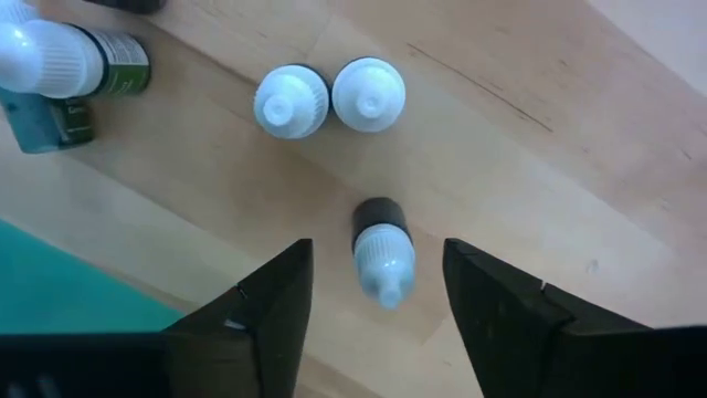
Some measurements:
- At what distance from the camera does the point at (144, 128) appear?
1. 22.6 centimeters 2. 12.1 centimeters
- 2
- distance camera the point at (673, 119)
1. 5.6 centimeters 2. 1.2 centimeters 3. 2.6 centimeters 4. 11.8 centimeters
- 4
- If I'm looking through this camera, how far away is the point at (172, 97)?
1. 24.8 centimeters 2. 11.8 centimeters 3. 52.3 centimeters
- 2
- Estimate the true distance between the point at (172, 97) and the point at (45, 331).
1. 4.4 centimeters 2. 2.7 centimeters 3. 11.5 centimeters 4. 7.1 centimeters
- 3
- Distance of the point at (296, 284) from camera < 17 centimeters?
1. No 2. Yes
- 2
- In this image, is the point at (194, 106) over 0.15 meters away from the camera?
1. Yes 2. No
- 2
